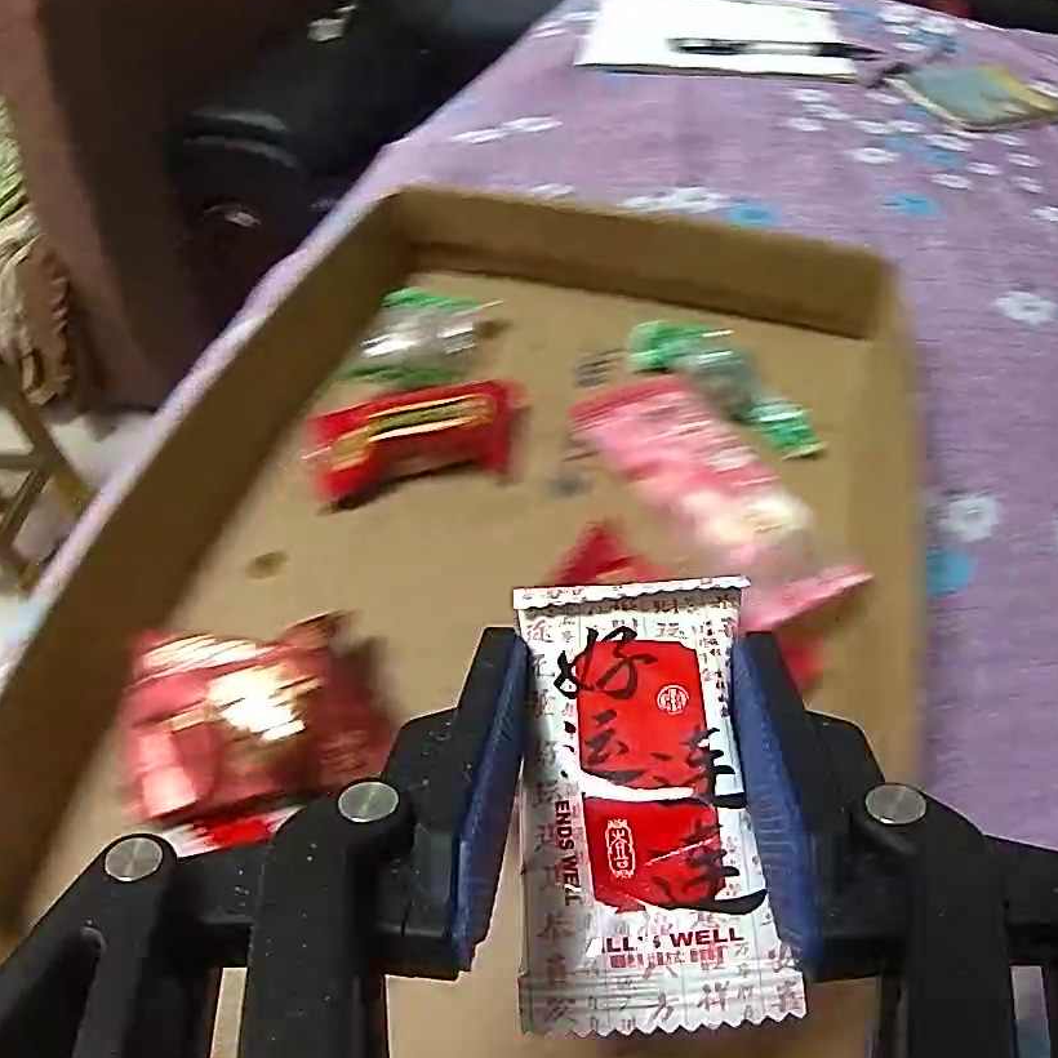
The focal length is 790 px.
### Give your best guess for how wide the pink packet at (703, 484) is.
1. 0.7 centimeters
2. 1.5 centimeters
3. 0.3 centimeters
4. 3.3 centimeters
4. 3.3 centimeters

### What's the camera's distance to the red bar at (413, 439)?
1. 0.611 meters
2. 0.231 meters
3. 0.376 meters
2. 0.231 meters

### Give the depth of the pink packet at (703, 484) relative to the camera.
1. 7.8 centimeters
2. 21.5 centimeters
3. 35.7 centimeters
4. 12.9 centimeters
2. 21.5 centimeters

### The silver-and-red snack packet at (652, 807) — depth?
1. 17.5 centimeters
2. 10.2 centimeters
2. 10.2 centimeters

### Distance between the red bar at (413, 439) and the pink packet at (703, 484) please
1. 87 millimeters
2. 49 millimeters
1. 87 millimeters

